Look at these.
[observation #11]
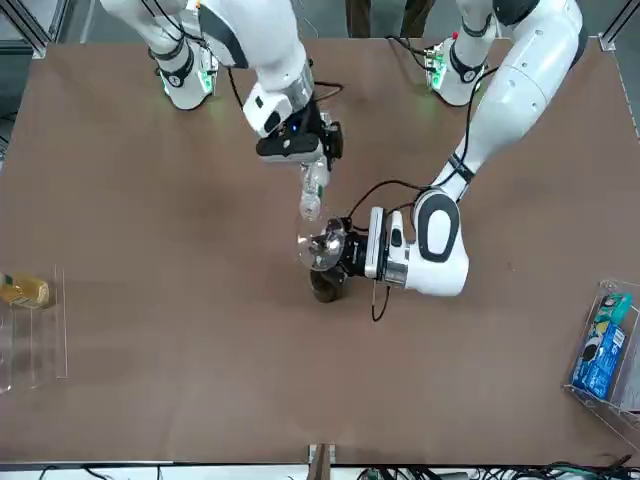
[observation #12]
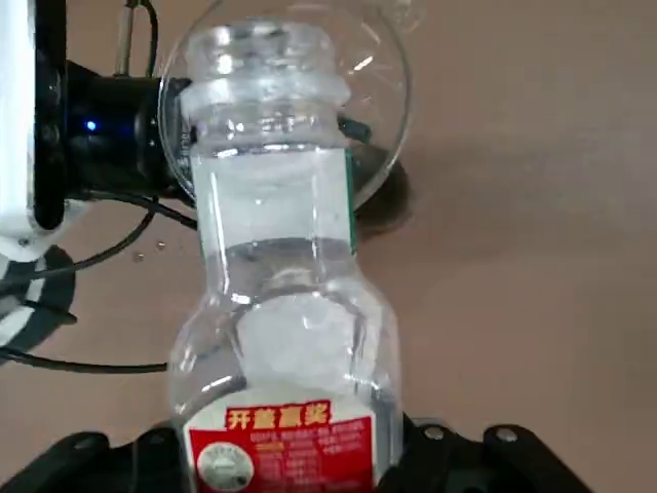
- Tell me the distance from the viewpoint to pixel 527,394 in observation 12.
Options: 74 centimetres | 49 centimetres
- 49 centimetres
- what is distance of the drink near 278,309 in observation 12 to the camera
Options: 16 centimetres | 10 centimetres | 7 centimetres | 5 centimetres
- 10 centimetres
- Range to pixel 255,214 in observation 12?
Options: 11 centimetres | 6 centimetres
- 11 centimetres
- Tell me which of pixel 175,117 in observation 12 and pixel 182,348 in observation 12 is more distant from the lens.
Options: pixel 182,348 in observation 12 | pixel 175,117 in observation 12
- pixel 175,117 in observation 12
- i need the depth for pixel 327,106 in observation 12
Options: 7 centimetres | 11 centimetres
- 11 centimetres
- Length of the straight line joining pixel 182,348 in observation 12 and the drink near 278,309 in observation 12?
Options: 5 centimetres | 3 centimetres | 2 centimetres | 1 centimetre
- 3 centimetres
